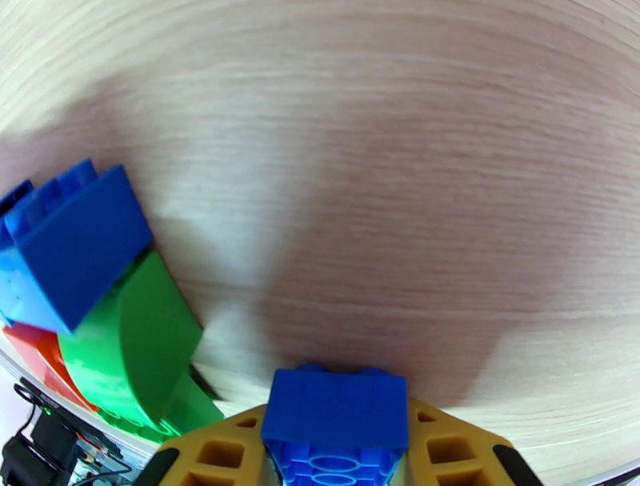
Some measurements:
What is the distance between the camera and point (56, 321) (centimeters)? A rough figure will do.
Its depth is about 4cm.

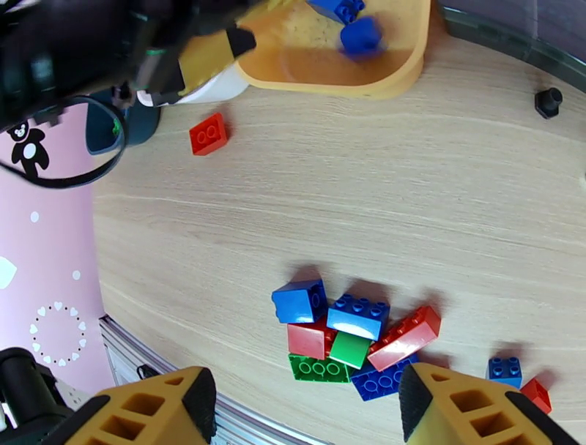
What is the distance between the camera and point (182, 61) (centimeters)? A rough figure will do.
Its depth is about 15cm.

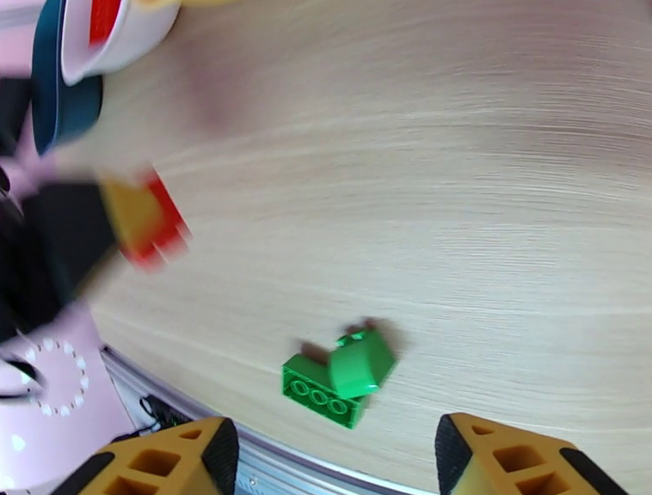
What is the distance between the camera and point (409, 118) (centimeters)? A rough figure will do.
Its depth is about 18cm.

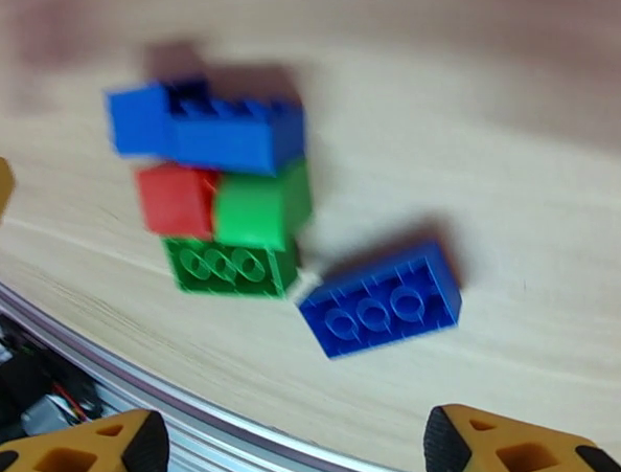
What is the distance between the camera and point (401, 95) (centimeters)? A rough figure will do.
Its depth is about 16cm.

